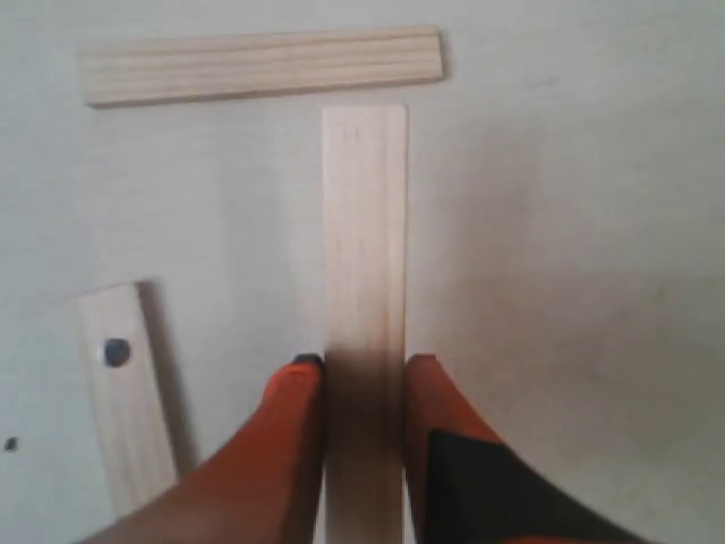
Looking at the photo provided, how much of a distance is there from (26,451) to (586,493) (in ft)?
0.569

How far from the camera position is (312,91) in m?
0.177

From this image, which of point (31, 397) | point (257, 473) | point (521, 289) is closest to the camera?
point (257, 473)

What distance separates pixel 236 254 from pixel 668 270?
0.152 metres

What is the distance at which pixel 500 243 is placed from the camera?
0.620ft

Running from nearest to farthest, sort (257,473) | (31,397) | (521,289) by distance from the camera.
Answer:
(257,473), (31,397), (521,289)

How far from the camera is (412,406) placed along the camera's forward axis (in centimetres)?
9.5

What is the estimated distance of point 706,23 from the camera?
0.214 m

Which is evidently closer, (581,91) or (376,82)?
(376,82)

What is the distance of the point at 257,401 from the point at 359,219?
3.54 inches

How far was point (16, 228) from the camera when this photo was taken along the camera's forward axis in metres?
0.159

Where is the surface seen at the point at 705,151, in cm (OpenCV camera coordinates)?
(12.8, -3.5, 20.9)

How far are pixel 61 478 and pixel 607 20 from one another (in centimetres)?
23.2

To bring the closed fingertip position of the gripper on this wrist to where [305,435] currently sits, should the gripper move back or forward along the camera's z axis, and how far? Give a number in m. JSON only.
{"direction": "back", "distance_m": 0.035}

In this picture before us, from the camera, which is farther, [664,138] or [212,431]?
[664,138]

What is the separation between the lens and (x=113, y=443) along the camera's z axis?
0.520 feet

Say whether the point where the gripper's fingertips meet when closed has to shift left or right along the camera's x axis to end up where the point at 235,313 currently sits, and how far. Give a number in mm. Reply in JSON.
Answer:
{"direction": "left", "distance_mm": 40}

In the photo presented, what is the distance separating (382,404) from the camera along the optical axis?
0.307ft

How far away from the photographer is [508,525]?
6.2 centimetres

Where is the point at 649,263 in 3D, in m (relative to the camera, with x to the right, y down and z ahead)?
(0.103, 0.006, 0.200)

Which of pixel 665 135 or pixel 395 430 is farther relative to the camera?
pixel 665 135

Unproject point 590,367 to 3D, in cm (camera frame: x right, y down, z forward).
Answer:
(7.9, 4.1, 19.3)

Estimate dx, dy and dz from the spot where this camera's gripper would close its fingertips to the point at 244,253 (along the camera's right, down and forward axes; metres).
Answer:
(-0.037, -0.030, 0.051)

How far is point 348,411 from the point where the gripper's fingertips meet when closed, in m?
0.029

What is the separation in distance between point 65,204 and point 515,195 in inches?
5.57

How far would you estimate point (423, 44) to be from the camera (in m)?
0.179

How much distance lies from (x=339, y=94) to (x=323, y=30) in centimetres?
2.3
